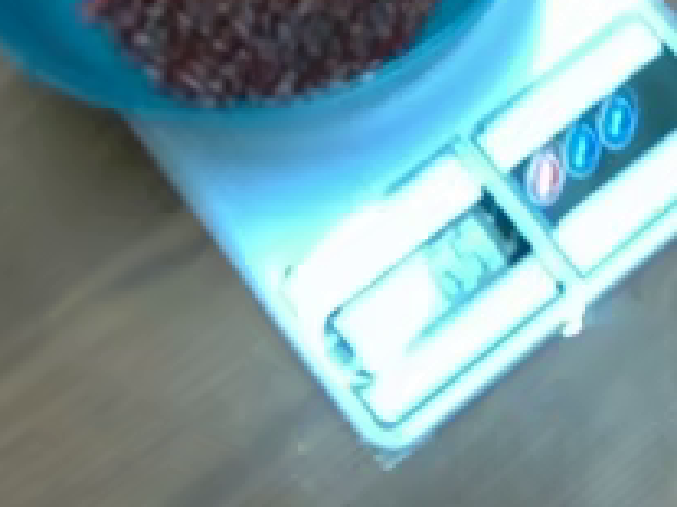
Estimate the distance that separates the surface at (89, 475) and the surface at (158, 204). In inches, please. 3 inches.
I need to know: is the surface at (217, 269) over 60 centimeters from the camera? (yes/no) No.
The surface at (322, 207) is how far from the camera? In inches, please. 13 inches.
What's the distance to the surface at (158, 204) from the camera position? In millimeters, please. 352 millimeters.
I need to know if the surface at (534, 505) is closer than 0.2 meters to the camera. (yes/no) No.
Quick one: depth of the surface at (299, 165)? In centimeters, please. 33 centimeters.
